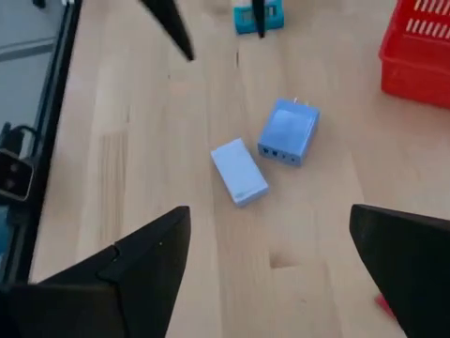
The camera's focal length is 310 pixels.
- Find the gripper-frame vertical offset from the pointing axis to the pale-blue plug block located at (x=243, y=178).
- 57 millimeters down
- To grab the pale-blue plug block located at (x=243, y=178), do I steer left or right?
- left
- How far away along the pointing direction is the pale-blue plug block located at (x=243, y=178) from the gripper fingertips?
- about 173 millimeters
